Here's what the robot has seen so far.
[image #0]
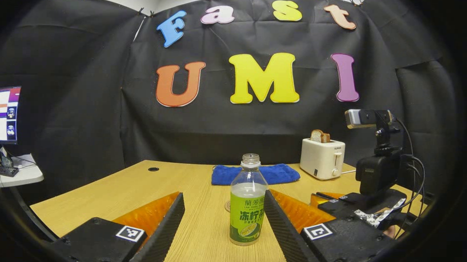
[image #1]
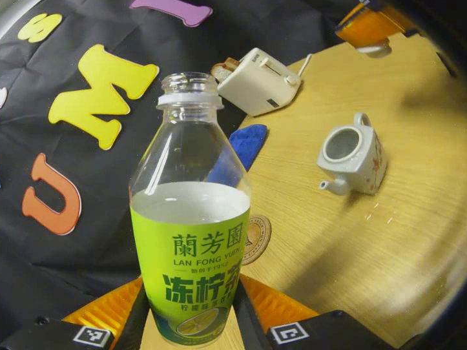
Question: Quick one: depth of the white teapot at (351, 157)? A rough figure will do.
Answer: Roughly 16 centimeters

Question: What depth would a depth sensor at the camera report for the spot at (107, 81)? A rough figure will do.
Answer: Roughly 50 centimeters

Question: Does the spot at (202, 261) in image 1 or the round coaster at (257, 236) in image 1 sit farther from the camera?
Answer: The round coaster at (257, 236) in image 1

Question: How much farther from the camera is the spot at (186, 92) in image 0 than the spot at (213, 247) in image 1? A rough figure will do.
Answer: 70 centimeters

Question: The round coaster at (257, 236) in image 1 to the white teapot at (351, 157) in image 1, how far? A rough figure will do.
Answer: Roughly 20 centimeters

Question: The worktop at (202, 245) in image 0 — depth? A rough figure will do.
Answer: Roughly 22 centimeters

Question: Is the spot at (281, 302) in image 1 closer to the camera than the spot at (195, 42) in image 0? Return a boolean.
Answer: True

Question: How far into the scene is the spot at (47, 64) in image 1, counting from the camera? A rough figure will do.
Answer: Roughly 40 centimeters

